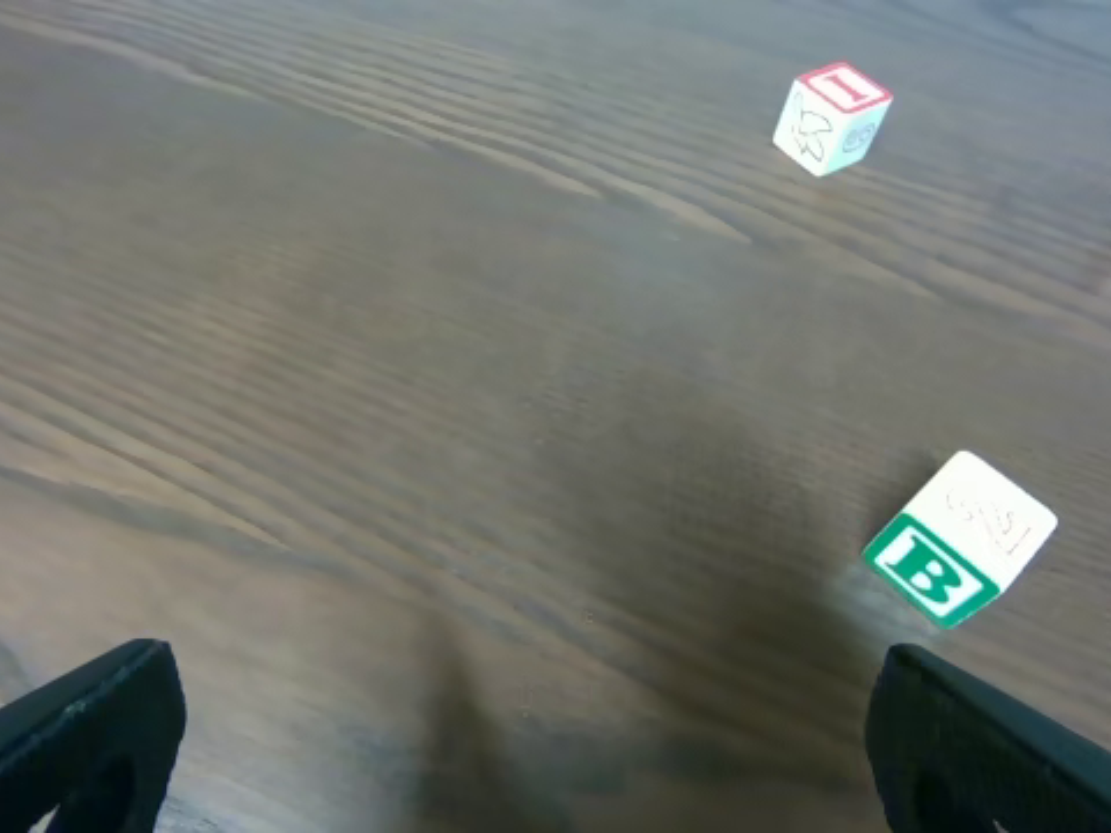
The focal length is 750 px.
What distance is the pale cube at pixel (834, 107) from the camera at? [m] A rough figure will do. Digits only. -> 0.30
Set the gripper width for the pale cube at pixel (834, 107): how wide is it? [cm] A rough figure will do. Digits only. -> 4
